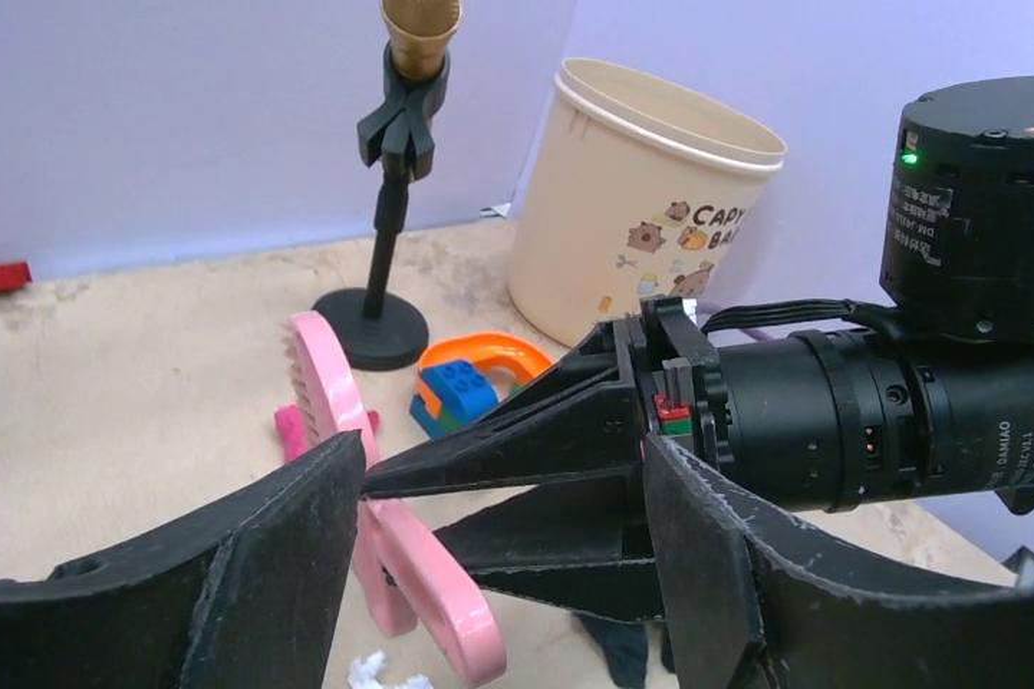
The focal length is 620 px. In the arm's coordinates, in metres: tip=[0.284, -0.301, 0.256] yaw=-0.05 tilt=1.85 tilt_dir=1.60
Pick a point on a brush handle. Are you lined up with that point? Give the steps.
Brush handle: at (412, 553)
Where the gripper would land, going straight down: (461, 567)
Gap right in the image ≈ -0.014 m
Gap up in the image ≈ -0.012 m (measured in the arm's xy plane; from this camera angle, the point appears above the landing spot)
Image right, in the arm's axes = (cos(yaw), sin(yaw)) = (cos(-0.05), sin(-0.05)) = (0.999, -0.050)
Image up, in the arm's axes = (-sin(yaw), cos(yaw)) = (0.050, 0.999)
Move = gap right × image right + gap up × image up = -0.014 × (0.999, -0.050) + (-0.012) × (0.050, 0.999) = (-0.015, -0.011) m
New position = tip + move = (0.284, -0.301) + (-0.015, -0.011) = (0.269, -0.312) m
Length of the move = √((-0.015)² + (-0.011)²) = 0.019 m
Lined up (within 0.02 m)? 0.019 < 0.02, so yes
